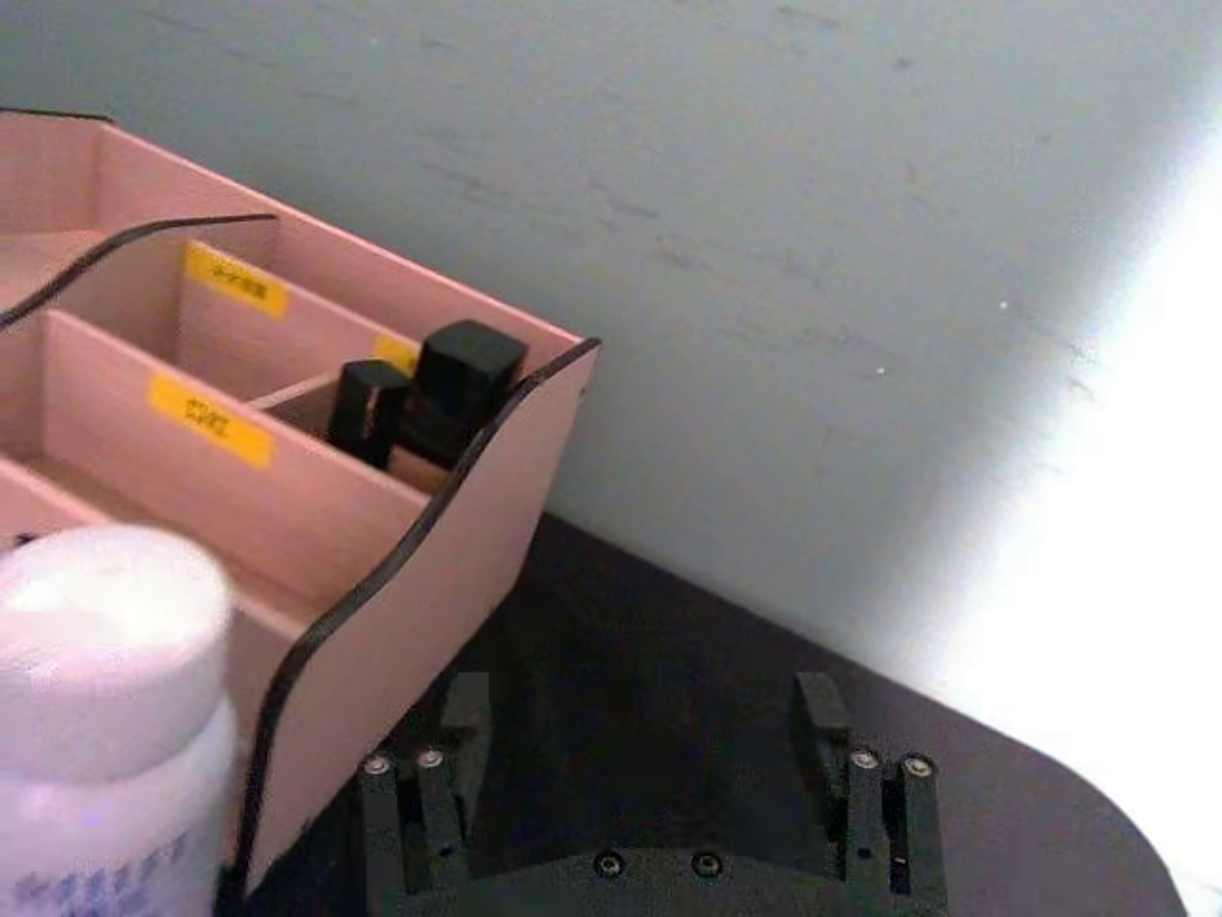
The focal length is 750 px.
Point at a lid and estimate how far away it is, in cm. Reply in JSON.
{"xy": [117, 612], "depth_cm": 11.1}
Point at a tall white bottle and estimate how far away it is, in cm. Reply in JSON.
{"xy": [117, 715], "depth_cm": 10.9}
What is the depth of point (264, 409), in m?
0.26
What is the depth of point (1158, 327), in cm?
33.9
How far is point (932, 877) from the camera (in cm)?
11.5
